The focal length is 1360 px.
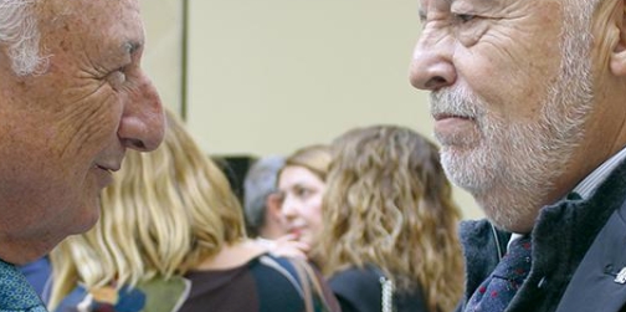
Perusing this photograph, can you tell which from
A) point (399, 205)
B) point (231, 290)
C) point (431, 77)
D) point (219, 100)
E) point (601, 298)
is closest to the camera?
point (601, 298)

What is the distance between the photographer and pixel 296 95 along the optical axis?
21.5ft

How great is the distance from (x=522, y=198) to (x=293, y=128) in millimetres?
4836

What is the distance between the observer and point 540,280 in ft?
5.28

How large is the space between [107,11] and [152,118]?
176 mm

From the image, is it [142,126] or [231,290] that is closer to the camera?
[142,126]

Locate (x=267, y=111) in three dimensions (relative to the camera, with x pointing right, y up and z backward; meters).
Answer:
(-0.22, 0.21, -6.52)

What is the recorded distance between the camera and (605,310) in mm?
1457

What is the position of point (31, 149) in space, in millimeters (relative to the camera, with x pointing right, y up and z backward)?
(-305, 7, -1468)

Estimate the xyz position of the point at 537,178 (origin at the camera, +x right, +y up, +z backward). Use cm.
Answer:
(28, -3, -169)

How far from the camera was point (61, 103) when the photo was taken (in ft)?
4.85

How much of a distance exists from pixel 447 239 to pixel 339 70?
2.99m

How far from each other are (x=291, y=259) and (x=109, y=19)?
4.75ft

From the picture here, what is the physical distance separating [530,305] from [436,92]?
0.31m

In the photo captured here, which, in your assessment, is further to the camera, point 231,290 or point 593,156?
point 231,290

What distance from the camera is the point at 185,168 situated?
9.67 feet

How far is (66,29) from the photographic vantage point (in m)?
1.47

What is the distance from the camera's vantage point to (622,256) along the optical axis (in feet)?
4.92

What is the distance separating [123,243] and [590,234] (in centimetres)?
142

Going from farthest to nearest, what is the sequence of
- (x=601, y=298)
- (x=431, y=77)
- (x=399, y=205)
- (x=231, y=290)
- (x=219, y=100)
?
(x=219, y=100)
(x=399, y=205)
(x=231, y=290)
(x=431, y=77)
(x=601, y=298)

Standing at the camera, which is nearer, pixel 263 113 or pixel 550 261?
pixel 550 261

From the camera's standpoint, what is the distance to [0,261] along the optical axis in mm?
1537

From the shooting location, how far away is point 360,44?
6.60 metres
